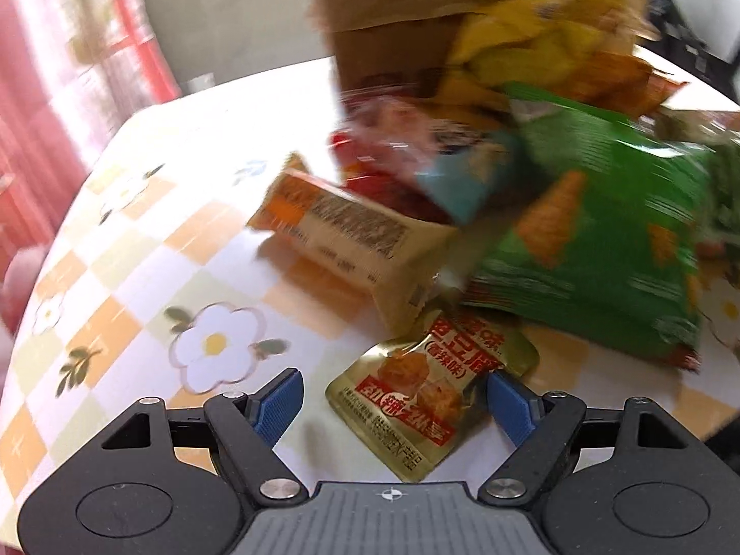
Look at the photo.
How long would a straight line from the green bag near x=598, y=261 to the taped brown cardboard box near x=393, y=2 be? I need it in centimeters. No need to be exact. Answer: Just about 22cm.
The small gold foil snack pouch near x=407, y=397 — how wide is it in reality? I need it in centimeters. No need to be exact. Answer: I'd put it at 5cm.
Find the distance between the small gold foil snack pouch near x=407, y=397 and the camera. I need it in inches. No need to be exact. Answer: The small gold foil snack pouch near x=407, y=397 sits about 6in away.
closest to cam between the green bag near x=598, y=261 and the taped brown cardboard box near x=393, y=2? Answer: The green bag, it seems.
